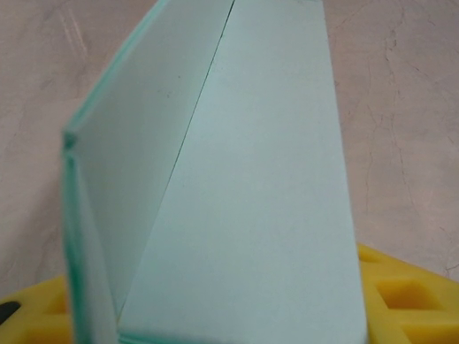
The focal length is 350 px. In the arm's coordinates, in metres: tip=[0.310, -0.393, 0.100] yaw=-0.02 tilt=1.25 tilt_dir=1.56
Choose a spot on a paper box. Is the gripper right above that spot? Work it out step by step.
Paper box: at (260, 187)
Going straight down, the gripper lands at: (240, 265)
Gap right in the picture: about 0.005 m
Gap up in the picture: about 0.001 m
Picture right, in the arm's axes = (cos(yaw), sin(yaw)) = (cos(-0.02), sin(-0.02)) = (1.000, -0.020)
Picture up, in the arm's axes = (-sin(yaw), cos(yaw)) = (0.020, 1.000)
Move = gap right * picture right + gap up * picture up = 0.005 * (1.000, -0.020) + 0.001 * (0.020, 1.000) = (0.005, 0.001) m
Goal = tip + move = (0.310, -0.393) + (0.005, 0.001) = (0.315, -0.392) m
Distance to move = sqrt(0.005^2 + 0.001^2) = 0.005 m
Lined up (within 0.02 m)? 0.005 < 0.02, so yes
